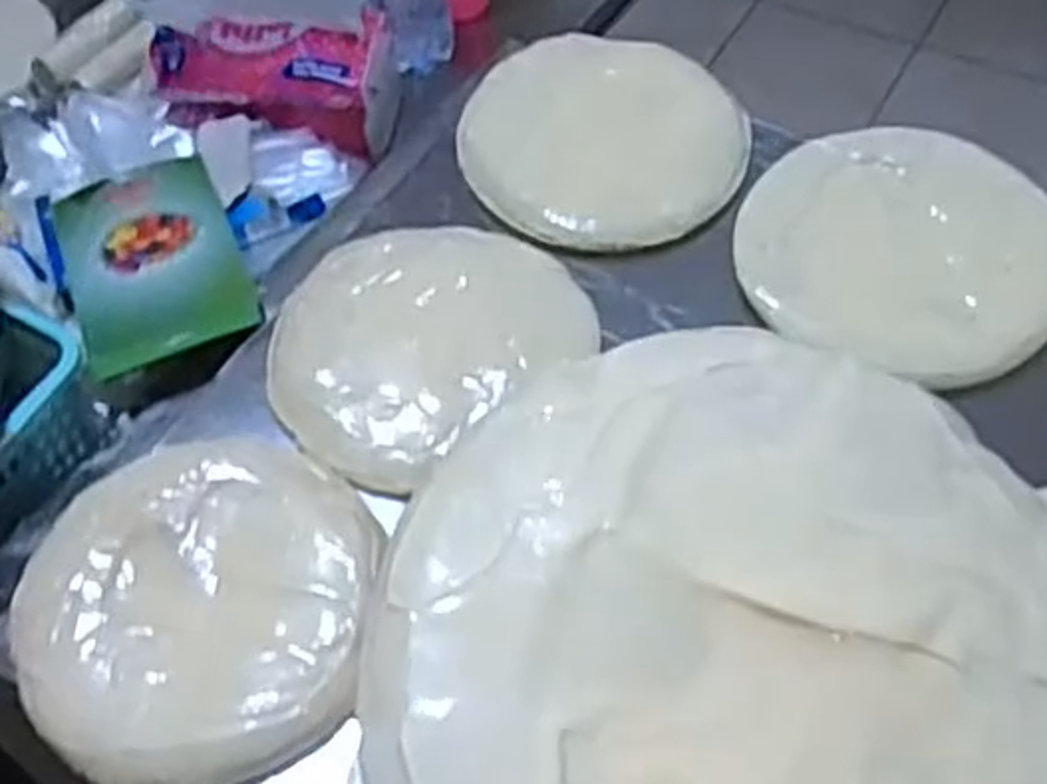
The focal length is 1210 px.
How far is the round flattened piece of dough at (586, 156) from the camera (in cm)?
85.9
